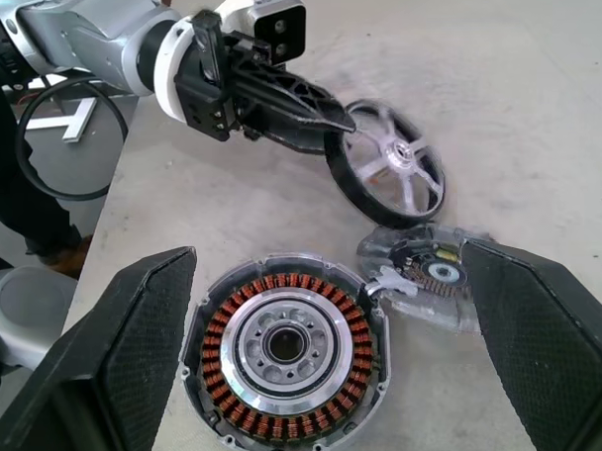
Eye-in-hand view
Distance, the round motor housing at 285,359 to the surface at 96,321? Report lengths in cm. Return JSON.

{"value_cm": 13.2}

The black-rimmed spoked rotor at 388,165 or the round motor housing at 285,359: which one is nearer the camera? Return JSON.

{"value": "round motor housing"}

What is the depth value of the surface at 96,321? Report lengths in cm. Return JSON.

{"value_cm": 6.4}

